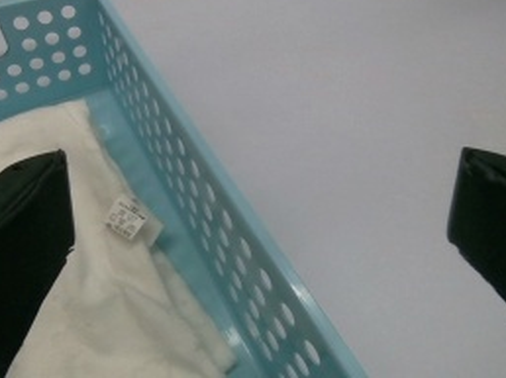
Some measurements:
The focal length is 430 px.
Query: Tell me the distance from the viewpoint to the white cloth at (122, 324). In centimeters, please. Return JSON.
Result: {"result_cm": 19.7}
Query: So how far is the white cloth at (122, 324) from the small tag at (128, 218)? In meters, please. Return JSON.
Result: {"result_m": 0.051}
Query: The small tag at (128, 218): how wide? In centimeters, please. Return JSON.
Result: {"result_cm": 1.9}
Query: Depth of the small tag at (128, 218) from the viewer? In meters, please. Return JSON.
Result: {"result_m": 0.220}
